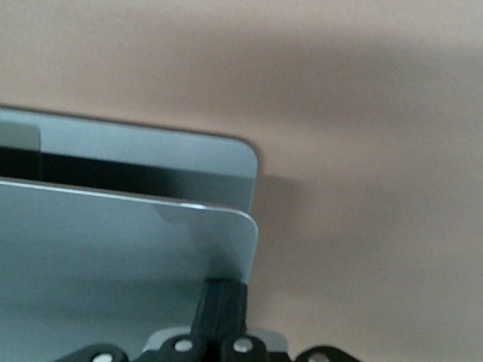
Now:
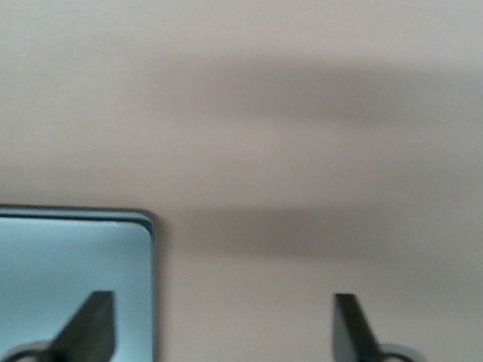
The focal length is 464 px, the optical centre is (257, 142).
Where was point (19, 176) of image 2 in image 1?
[73, 68]
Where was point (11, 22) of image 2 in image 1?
out of view
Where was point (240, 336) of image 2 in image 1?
[342, 321]
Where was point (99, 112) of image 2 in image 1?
out of view
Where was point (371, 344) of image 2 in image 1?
on the gripper
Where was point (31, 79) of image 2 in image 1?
out of view
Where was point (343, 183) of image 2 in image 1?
out of view
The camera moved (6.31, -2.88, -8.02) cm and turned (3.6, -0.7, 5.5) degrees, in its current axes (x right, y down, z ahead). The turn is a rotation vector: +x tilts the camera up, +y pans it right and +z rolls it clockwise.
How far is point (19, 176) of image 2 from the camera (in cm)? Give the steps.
Same point in image 1: (73, 68)
Lens distortion: small
With the camera's turn undone = (73, 68) rotated by (-3.6, 0.7, -5.5) degrees = (76, 115)
Shift in y = 115 - 176 = -61 px
Pixels from centre = 115 - 142 = -27 px
Depth = (focal length * move down - pixels from centre * move ahead) / shift = (464 * (-2.88) - (-27) * (-8.02)) / (-61) = (-1336.32 - 216.54) / (-61) = -1552.86 / (-61) = 25.5 cm
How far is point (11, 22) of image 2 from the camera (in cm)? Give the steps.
Same point in image 1: out of view, so can't triangulate
Depth by eye: about 23.3 cm
